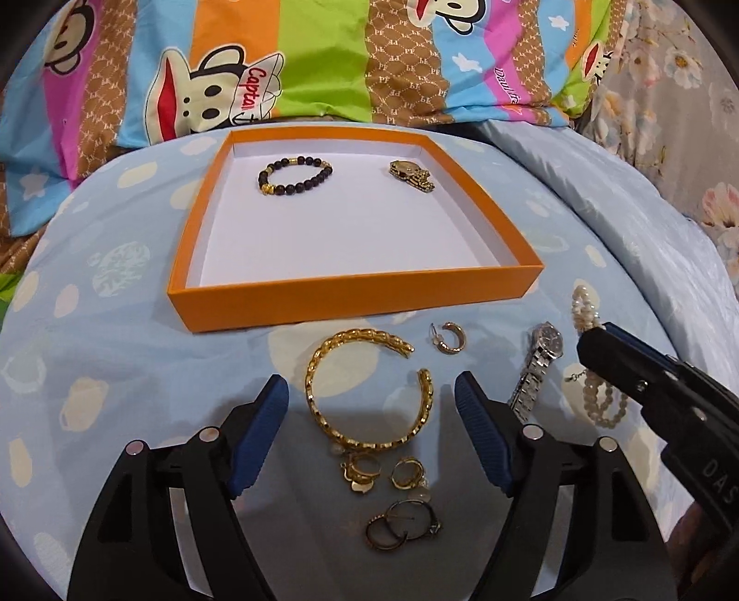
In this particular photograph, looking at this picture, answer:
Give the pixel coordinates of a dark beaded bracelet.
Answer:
(296,175)

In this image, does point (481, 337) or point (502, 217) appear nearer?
point (481, 337)

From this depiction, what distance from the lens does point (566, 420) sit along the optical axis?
127mm

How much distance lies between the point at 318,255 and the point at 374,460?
0.12 meters

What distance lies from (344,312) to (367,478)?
0.08 metres

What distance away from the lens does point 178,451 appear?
0.06m

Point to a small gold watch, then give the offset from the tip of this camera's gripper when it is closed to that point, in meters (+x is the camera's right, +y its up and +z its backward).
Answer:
(412, 175), offset (0.041, 0.150, -0.113)

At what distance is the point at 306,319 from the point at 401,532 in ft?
0.36

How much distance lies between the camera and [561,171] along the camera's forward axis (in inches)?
12.48

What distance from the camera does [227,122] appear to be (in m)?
0.31

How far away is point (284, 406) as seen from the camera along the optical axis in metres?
0.10

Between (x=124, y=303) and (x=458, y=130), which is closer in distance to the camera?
(x=124, y=303)

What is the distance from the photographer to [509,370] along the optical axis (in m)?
0.14

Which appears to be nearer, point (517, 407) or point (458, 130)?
point (517, 407)

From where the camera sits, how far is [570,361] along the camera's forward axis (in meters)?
0.15

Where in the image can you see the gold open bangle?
(370, 398)

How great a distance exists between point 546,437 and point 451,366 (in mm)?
76

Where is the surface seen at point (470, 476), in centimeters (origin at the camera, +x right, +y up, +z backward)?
(4.7, -8.1, -10.6)

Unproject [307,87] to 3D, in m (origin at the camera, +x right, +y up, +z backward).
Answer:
(-0.093, 0.325, -0.337)

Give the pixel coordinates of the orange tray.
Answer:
(356,295)

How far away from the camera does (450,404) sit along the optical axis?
128mm
